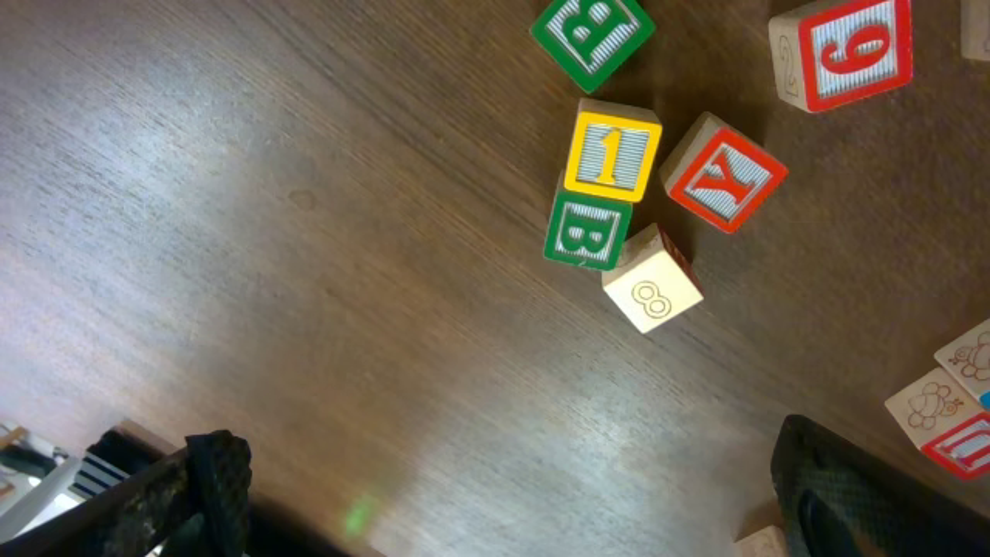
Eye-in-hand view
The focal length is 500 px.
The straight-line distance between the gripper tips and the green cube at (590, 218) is 123 millimetres.
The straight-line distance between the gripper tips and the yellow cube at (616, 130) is 128 millimetres.
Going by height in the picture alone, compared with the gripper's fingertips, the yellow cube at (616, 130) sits higher.
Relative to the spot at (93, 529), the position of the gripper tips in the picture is higher.
